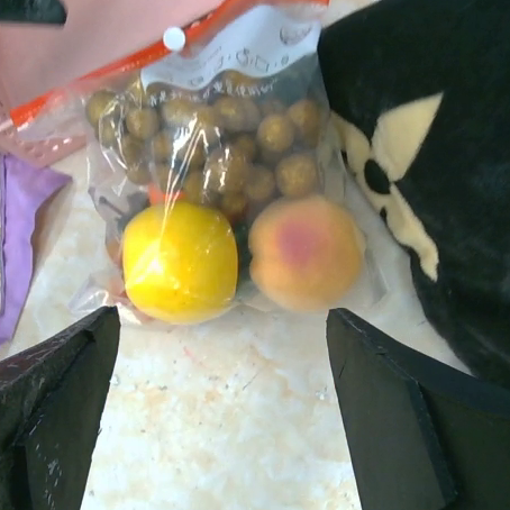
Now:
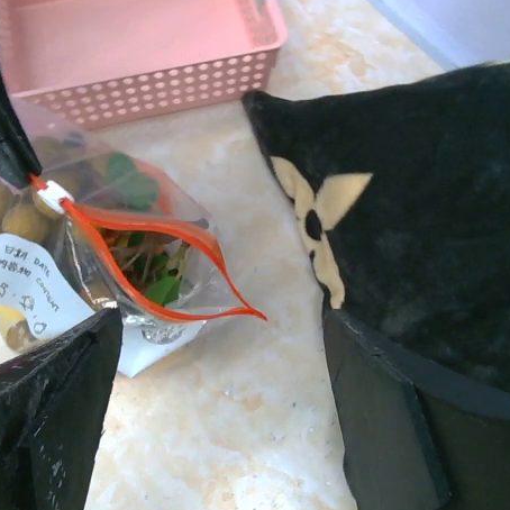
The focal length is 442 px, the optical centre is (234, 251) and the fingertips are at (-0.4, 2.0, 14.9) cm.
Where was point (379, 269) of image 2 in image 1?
[481, 216]
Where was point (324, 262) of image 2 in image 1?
[401, 219]
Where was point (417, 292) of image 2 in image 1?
out of view
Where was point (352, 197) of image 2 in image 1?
[420, 131]
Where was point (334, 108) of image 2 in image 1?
[369, 22]
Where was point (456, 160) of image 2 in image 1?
out of view
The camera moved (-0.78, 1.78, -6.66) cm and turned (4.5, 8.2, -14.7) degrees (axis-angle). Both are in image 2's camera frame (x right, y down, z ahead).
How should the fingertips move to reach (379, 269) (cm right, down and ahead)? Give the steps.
Same point in image 1: (481, 216)
Lens distortion: small
With the camera's turn undone = (481, 216) rotated by (-4.5, -8.2, 14.7) degrees = (401, 304)
Shift in y = 304 − 269 = 35 px
Pixels from centre = 304 − 251 = 53 px
Depth = (focal length × move down − pixels from centre × move ahead) / shift = (442 × 1.78 − 53 × (-6.66)) / 35 = (786.76 − (-352.98)) / 35 = 1139.74 / 35 = 32.6 cm
Right of the camera = (x − centre x) × depth / focal length = (379 − 234) × 32.6 / 442 = 10.7 cm
Down from the camera = (y − centre y) × depth / focal length = (269 − 251) × 32.6 / 442 = 1.3 cm
From the fingertips = (right, down, depth) − fingertips = (10.7, 1.3, 32.6) − (-0.4, 2.0, 14.9) = (11.1, -0.7, 17.7) cm
Between the fingers? no
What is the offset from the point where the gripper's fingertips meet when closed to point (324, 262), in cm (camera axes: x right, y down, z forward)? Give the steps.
Same point in image 1: (401, 219)
Lens distortion: small
With the camera's turn undone = (401, 219) rotated by (-4.5, -8.2, 14.7) degrees = (331, 288)
Shift in y = 288 − 262 = 26 px
Pixels from centre = 288 − 251 = 37 px
Depth = (focal length × move down − pixels from centre × move ahead) / shift = (442 × 1.78 − 37 × (-6.66)) / 26 = (786.76 − (-246.42)) / 26 = 1033.18 / 26 = 39.7 cm
Right of the camera = (x − centre x) × depth / focal length = (324 − 234) × 39.7 / 442 = 8.1 cm
Down from the camera = (y − centre y) × depth / focal length = (262 − 251) × 39.7 / 442 = 1.0 cm
From the fingertips = (right, down, depth) − fingertips = (8.1, 1.0, 39.7) − (-0.4, 2.0, 14.9) = (8.5, -1.0, 24.8) cm
Between the fingers? no
